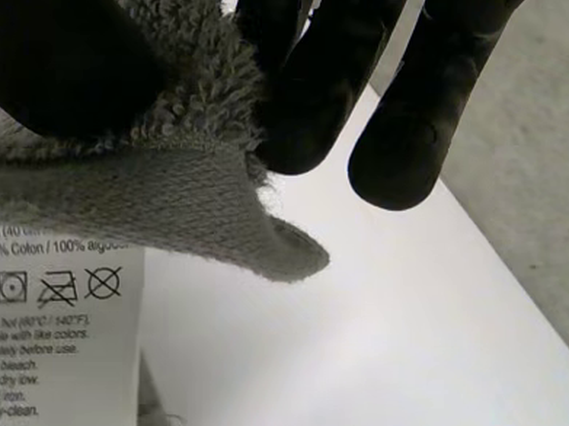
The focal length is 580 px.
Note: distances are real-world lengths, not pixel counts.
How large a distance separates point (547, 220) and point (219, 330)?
0.382 metres

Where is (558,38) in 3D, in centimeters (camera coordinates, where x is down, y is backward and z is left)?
(-14.7, -51.3, -22.8)

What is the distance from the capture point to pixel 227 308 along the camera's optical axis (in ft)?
0.912

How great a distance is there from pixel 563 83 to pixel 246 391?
1.337ft

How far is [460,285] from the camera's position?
47.0cm

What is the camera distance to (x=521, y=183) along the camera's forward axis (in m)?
0.547

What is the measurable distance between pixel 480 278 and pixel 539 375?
0.086 metres

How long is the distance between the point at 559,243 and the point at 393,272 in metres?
0.211

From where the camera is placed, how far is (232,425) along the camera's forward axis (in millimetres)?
240

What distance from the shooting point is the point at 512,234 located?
1.830 feet

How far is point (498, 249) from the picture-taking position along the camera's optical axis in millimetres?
566

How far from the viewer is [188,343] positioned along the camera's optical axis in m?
0.250

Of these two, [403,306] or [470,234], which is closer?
[403,306]

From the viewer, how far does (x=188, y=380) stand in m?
0.239

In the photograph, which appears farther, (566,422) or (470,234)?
(470,234)

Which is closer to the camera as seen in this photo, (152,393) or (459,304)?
(152,393)

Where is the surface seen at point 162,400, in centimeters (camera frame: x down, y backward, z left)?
(7.5, -22.4, 4.9)
